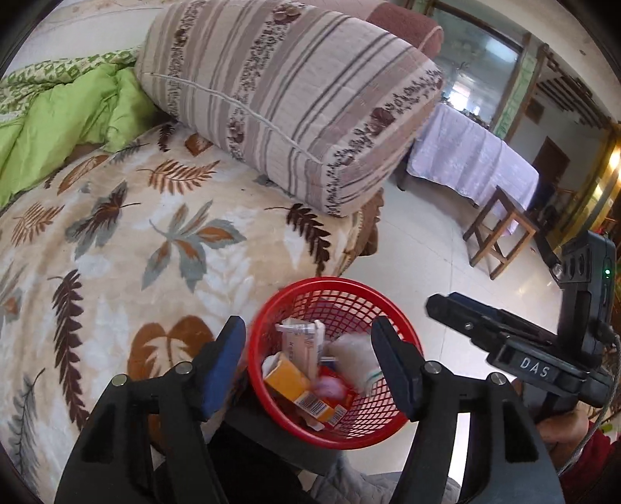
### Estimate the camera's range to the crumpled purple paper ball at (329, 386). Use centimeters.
Approximately 28.3 centimeters.

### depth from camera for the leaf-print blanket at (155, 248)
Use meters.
Close to 0.271 meters.

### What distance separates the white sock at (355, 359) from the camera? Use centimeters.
Close to 27.8 centimeters.

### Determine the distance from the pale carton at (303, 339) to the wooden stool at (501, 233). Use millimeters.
Close to 1454 millimeters.

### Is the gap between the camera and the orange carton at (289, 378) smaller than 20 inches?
Yes.

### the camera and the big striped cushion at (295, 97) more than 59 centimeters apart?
No.

